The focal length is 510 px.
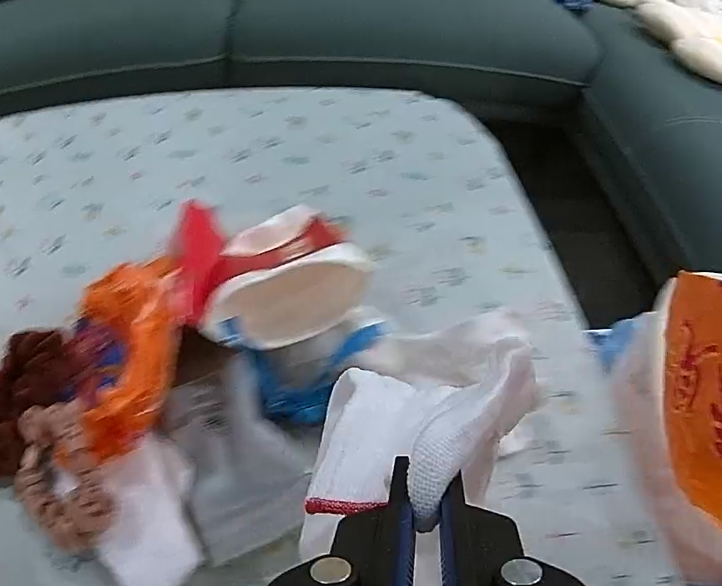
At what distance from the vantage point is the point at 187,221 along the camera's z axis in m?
0.294

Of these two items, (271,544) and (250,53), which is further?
(250,53)

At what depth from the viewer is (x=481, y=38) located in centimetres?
83.3

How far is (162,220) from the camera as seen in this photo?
354 millimetres

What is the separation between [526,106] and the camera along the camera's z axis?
0.948 m

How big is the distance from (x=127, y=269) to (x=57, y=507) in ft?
0.419

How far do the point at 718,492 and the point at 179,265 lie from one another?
270mm

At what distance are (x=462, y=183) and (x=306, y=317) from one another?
0.709 ft

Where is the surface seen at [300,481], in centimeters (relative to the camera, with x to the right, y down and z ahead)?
(-3.0, 8.7, 23.0)

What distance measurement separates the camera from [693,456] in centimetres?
13.7

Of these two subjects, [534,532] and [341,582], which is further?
[534,532]

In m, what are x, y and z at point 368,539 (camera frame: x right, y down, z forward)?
(0.000, 0.045, 0.087)

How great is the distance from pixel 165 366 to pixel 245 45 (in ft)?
2.311

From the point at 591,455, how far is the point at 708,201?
563mm

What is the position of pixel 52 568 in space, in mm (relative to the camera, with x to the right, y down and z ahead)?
(-164, 133, 200)

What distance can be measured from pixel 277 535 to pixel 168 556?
0.053m

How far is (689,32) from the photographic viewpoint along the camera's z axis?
2.723ft

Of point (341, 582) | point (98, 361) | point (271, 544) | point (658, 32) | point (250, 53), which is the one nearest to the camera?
point (341, 582)

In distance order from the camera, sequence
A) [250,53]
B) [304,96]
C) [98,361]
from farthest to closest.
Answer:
1. [250,53]
2. [304,96]
3. [98,361]

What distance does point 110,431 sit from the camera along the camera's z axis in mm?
211

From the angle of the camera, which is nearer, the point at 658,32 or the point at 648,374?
the point at 648,374

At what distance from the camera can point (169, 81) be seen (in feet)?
2.540

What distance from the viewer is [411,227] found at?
377mm
